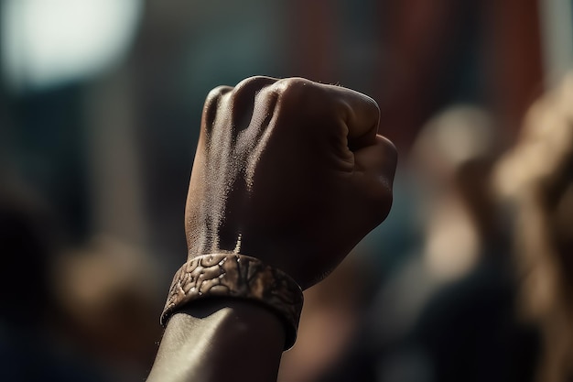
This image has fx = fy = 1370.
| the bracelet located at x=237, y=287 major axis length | 6.6 cm |
